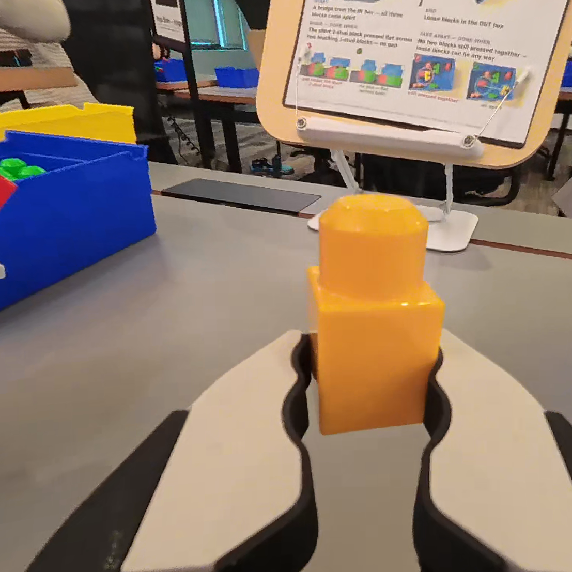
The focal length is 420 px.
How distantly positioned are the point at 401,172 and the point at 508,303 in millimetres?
1455

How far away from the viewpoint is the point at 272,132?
563 mm

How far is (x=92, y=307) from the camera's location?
44.5 cm

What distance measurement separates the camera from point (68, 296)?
18.42 inches

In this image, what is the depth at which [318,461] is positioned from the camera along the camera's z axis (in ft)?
0.806

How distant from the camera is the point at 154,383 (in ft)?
1.088

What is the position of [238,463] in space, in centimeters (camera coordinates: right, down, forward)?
(-0.9, 3.4, 7.7)

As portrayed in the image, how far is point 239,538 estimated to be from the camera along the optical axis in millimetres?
62

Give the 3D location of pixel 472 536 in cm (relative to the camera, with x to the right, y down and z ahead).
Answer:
(2.9, 3.9, 5.5)

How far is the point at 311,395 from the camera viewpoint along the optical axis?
0.287m

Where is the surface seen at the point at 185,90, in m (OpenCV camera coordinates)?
(-0.547, -1.119, 2.943)

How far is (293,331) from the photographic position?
0.407ft

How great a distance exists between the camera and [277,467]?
75 mm

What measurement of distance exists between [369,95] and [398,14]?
8.6 cm
